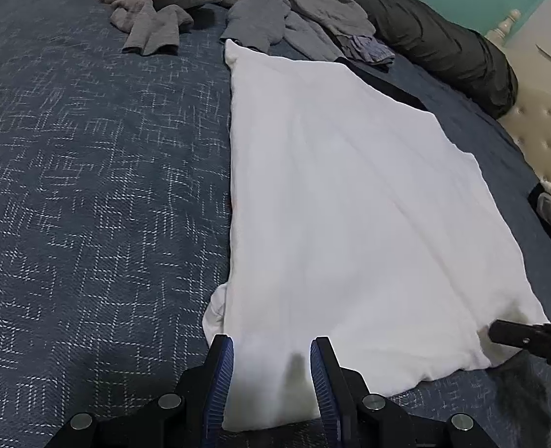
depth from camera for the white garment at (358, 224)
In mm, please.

215 mm.

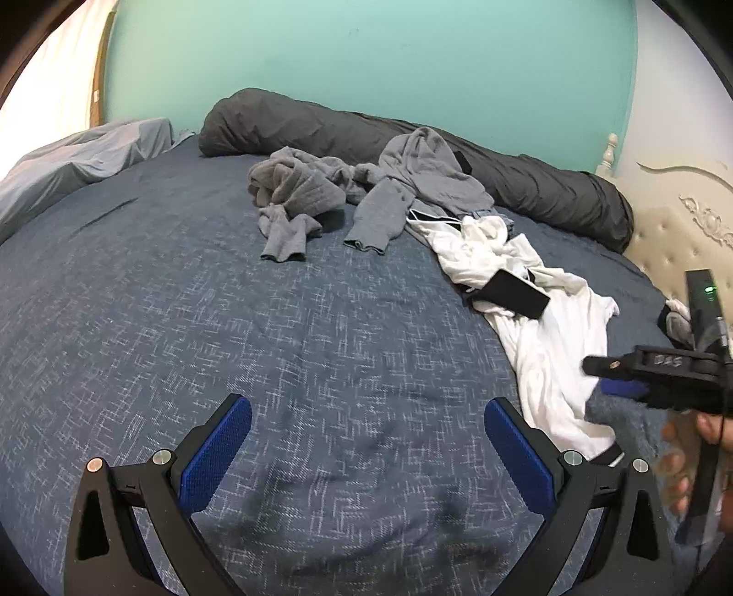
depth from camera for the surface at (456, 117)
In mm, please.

928 mm.

